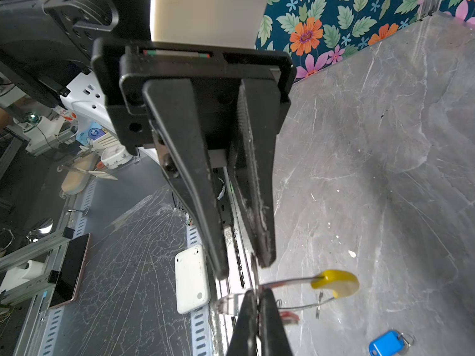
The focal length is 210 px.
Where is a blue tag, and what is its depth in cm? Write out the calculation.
Position in the image: (386, 345)
Edge pixels: (370, 355), (402, 337)
Apparent size = √((402 − 370)² + (355 − 337)²) = 37 px
Physical size ≈ 5.0 cm
Distance = focal length × physical size / apparent size = 210 × 5.0 / 37 = 28.4 cm
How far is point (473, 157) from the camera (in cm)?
38.2
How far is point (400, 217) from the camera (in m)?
0.372
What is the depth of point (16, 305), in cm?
56.1
